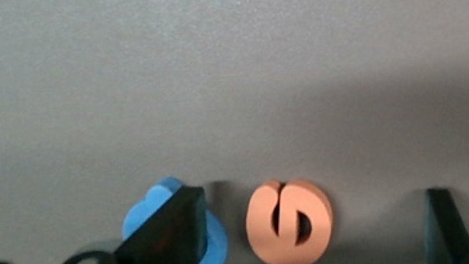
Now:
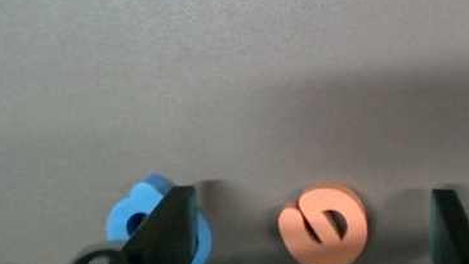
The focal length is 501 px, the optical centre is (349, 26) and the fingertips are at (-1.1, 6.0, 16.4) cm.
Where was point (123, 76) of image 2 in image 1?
[130, 81]
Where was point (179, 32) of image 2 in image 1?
[186, 35]
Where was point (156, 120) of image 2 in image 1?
[166, 124]
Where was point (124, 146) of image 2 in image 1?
[134, 151]
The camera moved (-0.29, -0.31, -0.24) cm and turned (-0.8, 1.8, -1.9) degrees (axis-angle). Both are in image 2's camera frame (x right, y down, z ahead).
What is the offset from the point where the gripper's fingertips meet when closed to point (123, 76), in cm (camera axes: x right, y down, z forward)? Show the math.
Match in image 1: (130, 81)
Lens distortion: small
With the camera's turn undone = (130, 81) rotated by (0.8, -1.8, 1.9) degrees = (110, 67)
Parallax in x = 110 - 123 = -13 px
Pixels from centre = 110 - 349 = -239 px
Depth = (focal length · move right - pixels from centre · move ahead) / parallax = (501 · (-0.29) - (-239) · (-0.24)) / (-13) = (-145.29 - 57.36) / (-13) = -202.65 / (-13) = 15.6 cm
Right of the camera = (x - centre x) · depth / focal length = (123 - 349) · 15.6 / 501 = -7.0 cm
Down from the camera = (y - centre y) · depth / focal length = (76 - 26) · 15.6 / 501 = 1.6 cm
From the fingertips = (right, down, depth) - fingertips = (-7.0, 1.6, 15.6) - (-1.1, 6.0, 16.4) = (-5.9, -4.4, -0.8) cm
Would closing now pinch that exact spot? no
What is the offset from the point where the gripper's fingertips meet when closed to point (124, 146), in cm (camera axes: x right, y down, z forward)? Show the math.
Match in image 1: (134, 151)
Lens distortion: small
With the camera's turn undone = (134, 151) rotated by (0.8, -1.8, 1.9) degrees = (112, 138)
Parallax in x = 112 - 124 = -12 px
Pixels from centre = 112 - 349 = -237 px
Depth = (focal length · move right - pixels from centre · move ahead) / parallax = (501 · (-0.29) - (-237) · (-0.24)) / (-12) = (-145.29 - 56.88) / (-12) = -202.17 / (-12) = 16.8 cm
Right of the camera = (x - centre x) · depth / focal length = (124 - 349) · 16.8 / 501 = -7.5 cm
Down from the camera = (y - centre y) · depth / focal length = (146 - 26) · 16.8 / 501 = 4.0 cm
From the fingertips = (right, down, depth) - fingertips = (-7.5, 4.0, 16.8) - (-1.1, 6.0, 16.4) = (-6.4, -2.0, 0.4) cm
Would closing now pinch that exact spot? no
